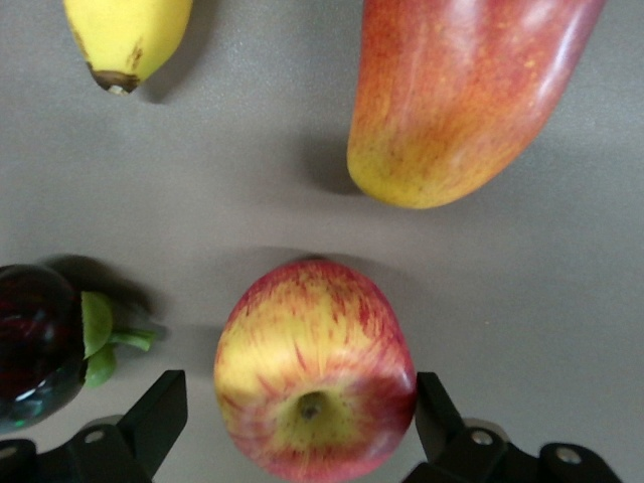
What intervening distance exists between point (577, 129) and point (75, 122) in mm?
202

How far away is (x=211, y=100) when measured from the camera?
15.2 cm

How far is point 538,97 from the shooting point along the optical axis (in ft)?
0.345

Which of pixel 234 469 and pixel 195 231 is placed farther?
pixel 234 469

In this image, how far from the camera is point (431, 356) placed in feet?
0.621

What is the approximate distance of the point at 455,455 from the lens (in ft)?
0.318

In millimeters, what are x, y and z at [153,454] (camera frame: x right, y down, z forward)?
(-55, 66, 123)

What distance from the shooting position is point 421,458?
0.691 ft

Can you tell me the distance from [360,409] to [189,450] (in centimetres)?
13.2

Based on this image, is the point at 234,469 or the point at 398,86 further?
the point at 234,469

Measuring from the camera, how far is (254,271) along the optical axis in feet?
0.575

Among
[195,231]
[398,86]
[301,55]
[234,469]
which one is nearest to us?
[398,86]

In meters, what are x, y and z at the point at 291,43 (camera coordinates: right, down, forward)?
(-0.013, -0.076, 0.146)

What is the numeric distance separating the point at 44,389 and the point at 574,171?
8.70 inches

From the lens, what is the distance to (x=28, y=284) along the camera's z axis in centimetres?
14.2

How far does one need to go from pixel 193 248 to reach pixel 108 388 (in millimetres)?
92

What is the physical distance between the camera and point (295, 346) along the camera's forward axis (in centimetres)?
11.6
